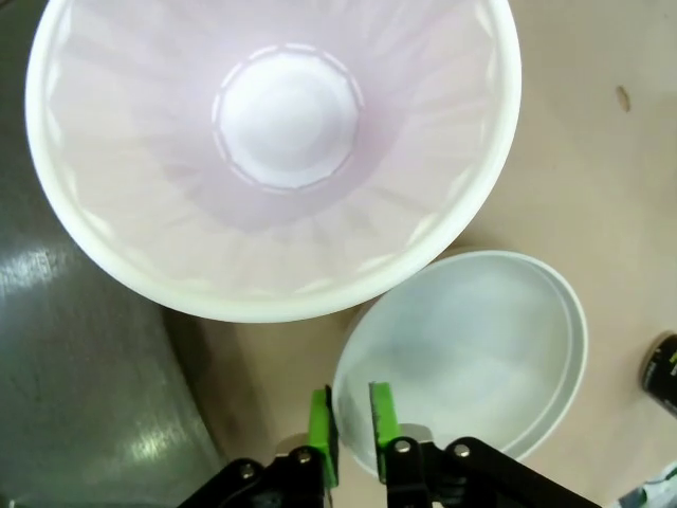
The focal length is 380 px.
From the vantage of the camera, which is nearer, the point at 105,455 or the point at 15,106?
the point at 15,106

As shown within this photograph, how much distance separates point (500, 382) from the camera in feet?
0.58

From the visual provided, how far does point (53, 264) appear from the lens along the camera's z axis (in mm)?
159

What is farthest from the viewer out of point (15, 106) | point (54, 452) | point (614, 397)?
point (614, 397)

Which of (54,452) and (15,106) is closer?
(15,106)

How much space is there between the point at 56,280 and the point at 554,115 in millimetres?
280

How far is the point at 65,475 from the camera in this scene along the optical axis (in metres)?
0.19

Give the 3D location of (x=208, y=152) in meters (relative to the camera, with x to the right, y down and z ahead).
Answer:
(-0.049, -0.044, 0.144)

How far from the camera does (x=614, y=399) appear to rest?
255 mm

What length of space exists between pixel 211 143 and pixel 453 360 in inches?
5.89

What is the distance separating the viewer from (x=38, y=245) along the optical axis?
0.15 meters

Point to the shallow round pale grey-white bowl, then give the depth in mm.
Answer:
[476, 350], 177 mm

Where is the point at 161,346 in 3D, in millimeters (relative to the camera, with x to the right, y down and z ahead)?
(-85, 42, 178)

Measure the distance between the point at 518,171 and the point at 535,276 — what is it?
6.1 centimetres

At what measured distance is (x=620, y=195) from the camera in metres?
0.20

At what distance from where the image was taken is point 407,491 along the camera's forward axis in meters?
0.08

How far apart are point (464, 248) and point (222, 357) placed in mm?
134

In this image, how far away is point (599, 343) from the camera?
0.23 m
